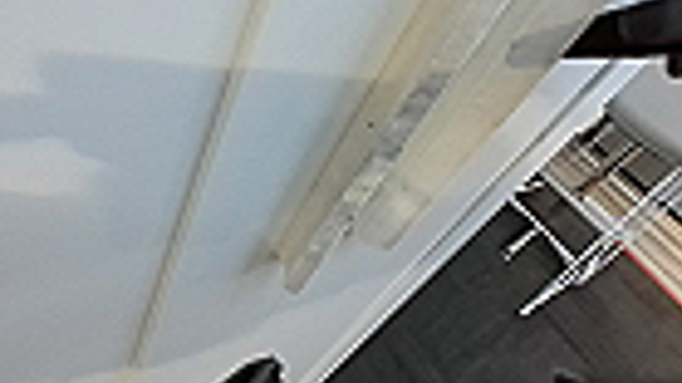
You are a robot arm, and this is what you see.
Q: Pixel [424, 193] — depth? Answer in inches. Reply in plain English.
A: From the viewpoint of this photo, pixel [424, 193] is 10.7 inches away.
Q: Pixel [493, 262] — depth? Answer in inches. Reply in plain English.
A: From the viewpoint of this photo, pixel [493, 262] is 72.5 inches away.
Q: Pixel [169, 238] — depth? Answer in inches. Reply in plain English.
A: From the viewpoint of this photo, pixel [169, 238] is 7.7 inches away.
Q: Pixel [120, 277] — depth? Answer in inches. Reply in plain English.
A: From the viewpoint of this photo, pixel [120, 277] is 7.8 inches away.
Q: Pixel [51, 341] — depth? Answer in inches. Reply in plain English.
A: From the viewpoint of this photo, pixel [51, 341] is 8.0 inches away.
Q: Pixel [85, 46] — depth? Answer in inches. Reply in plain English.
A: From the viewpoint of this photo, pixel [85, 46] is 4.2 inches away.
